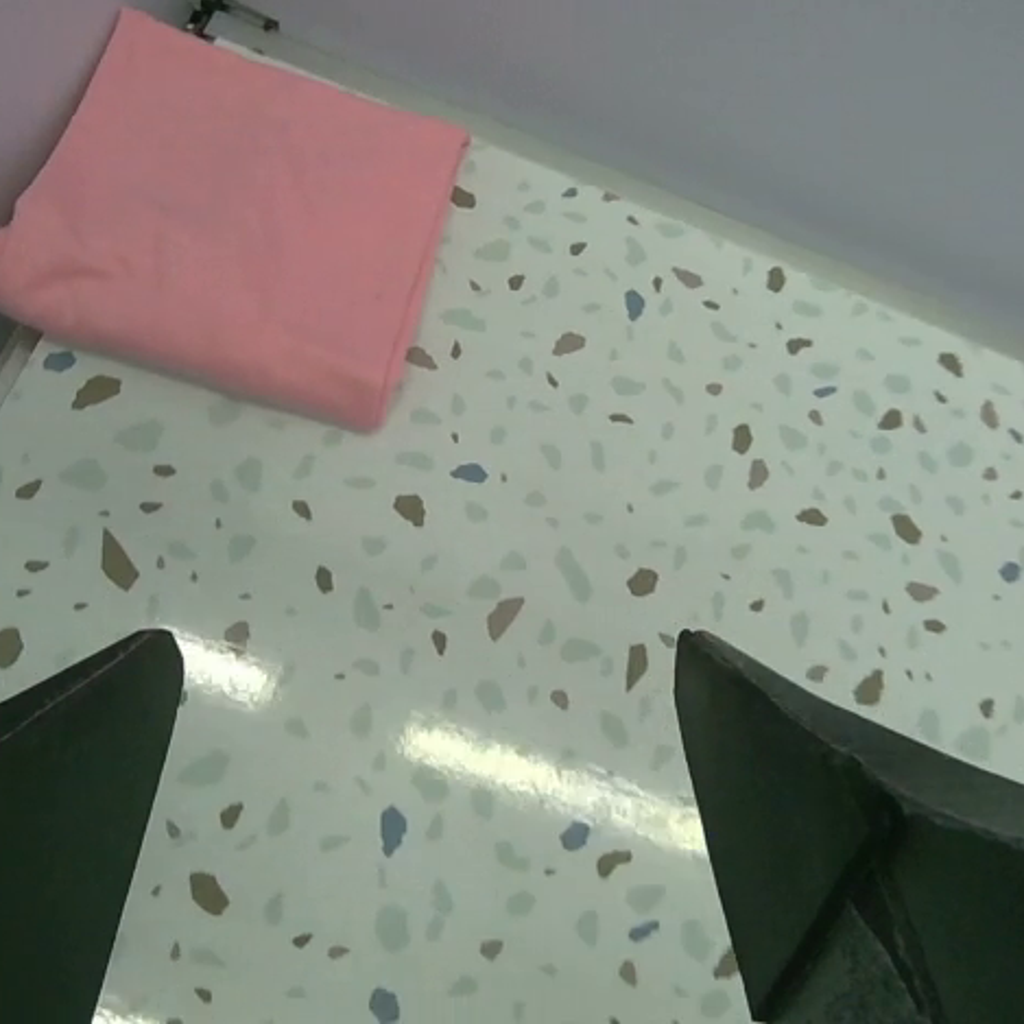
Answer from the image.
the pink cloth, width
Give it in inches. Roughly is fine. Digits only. 8
